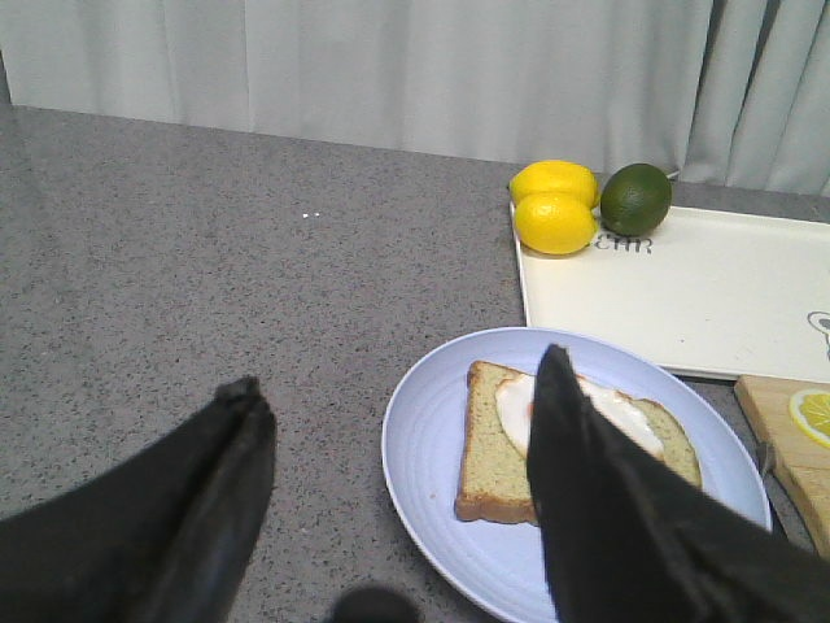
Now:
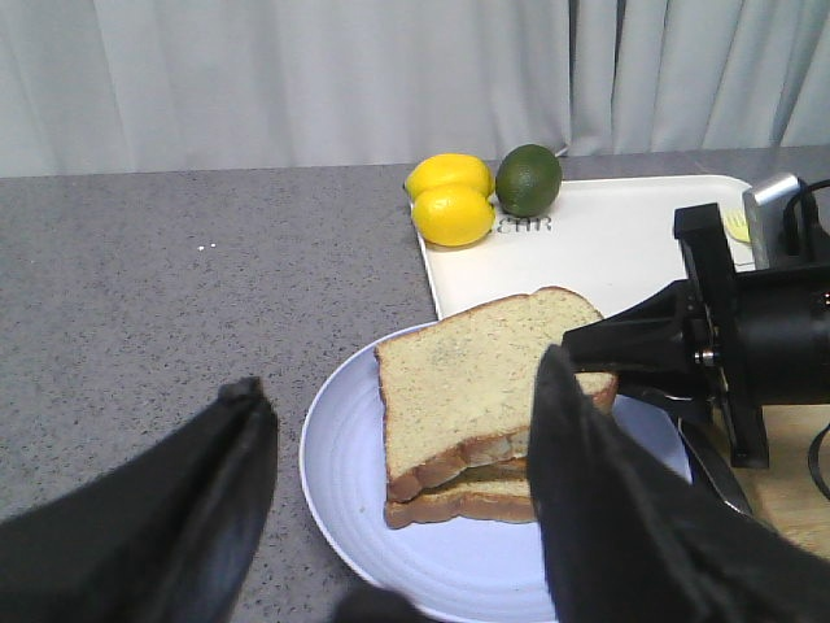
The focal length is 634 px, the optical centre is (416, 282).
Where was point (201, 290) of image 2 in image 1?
[301, 256]
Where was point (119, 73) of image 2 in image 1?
[255, 36]
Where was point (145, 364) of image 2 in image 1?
[244, 317]
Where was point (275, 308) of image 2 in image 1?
[368, 285]
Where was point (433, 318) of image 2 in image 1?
[521, 322]
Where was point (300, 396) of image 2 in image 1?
[383, 375]
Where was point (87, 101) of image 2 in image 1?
[220, 59]
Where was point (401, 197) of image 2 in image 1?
[502, 196]
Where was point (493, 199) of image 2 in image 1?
[596, 212]
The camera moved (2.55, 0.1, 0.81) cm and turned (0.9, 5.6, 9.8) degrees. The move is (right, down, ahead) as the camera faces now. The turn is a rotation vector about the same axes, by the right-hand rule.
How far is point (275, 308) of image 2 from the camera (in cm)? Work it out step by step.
Match in image 1: (368, 285)
Lens distortion: small
Without the rotation = (368, 285) rotated by (-0.9, -5.6, -9.8) degrees = (307, 309)
Shift in x = 307 - 275 = 32 px
Pixels from centre = 307 - 416 = -109 px
Depth = (focal length · move right - pixels from centre · move ahead) / shift = (634 · 2.55 - (-109) · 0.81) / 32 = (1616.7 - (-88.29)) / 32 = 1704.99 / 32 = 53.3 cm
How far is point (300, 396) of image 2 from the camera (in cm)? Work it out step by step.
Match in image 1: (383, 375)
Lens distortion: small
Without the rotation = (383, 375) rotated by (-0.9, -5.6, -9.8) degrees = (338, 396)
Shift in x = 338 - 300 = 38 px
Pixels from centre = 338 - 416 = -78 px
Depth = (focal length · move right - pixels from centre · move ahead) / shift = (634 · 2.55 - (-78) · 0.81) / 38 = (1616.7 - (-63.18)) / 38 = 1679.88 / 38 = 44.2 cm
